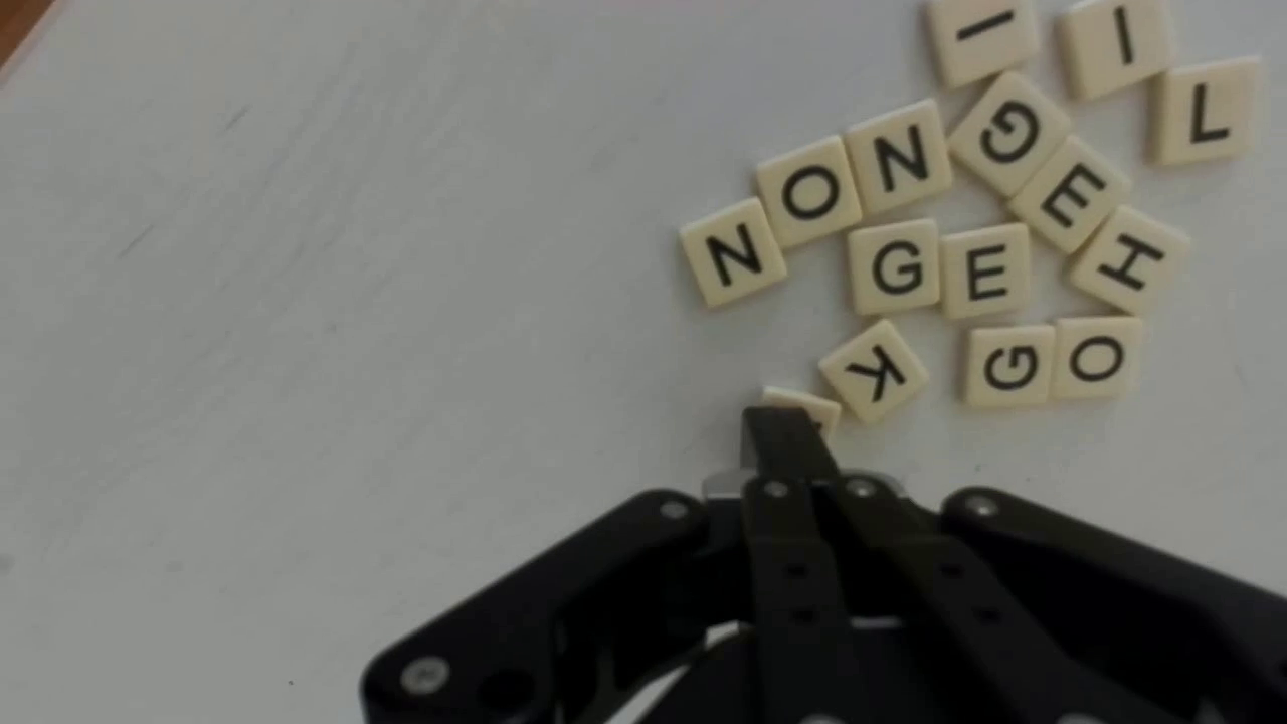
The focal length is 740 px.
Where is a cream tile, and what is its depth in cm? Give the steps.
Position in the image: (730, 247)
Edges: (692, 269), (772, 236)
Apparent size = √((772 − 692)² + (269 − 236)²) = 87 px
Actual size ≈ 1.9 cm
Depth = focal length × actual size / apparent size = 740 × 1.9 / 87 = 16.2 cm
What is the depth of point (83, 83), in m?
0.156
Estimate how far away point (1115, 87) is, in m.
0.148
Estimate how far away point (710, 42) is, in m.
0.151
